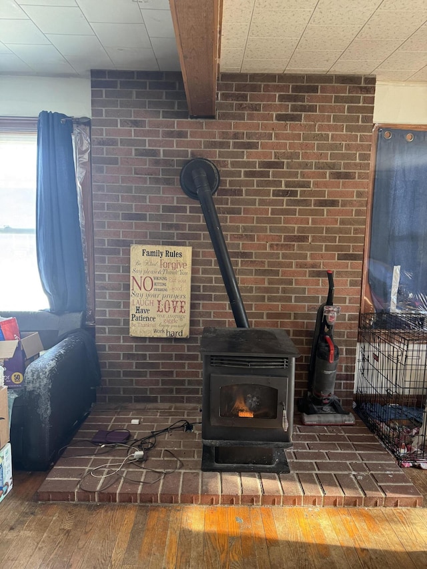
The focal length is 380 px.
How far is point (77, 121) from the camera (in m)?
2.88
